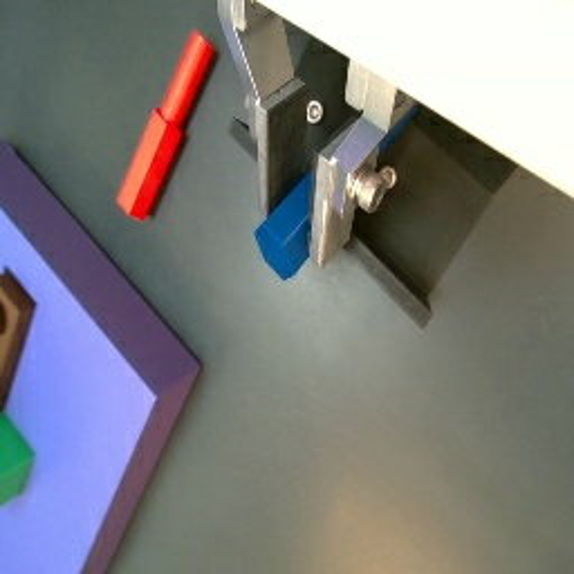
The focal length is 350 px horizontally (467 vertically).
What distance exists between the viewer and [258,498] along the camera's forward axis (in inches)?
9.90

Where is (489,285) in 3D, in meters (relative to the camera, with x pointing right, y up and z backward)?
(0.114, 0.001, -0.190)

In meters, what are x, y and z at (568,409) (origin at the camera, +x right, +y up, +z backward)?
(0.152, -0.047, -0.183)

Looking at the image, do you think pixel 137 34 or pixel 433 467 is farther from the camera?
pixel 137 34

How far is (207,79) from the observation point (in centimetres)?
23.4

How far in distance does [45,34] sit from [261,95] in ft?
0.821

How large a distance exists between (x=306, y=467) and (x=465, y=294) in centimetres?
13.0

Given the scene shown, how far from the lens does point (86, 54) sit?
0.265m

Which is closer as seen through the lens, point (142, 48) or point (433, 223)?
point (433, 223)

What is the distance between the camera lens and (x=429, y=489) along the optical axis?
0.211 meters

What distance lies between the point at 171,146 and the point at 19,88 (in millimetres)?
165

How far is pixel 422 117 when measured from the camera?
18.3cm

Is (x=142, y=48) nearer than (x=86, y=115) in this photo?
Yes

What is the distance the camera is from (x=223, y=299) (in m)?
0.245

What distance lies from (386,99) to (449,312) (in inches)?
5.01

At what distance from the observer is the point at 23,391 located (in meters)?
0.244

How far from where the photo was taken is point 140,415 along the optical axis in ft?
0.692
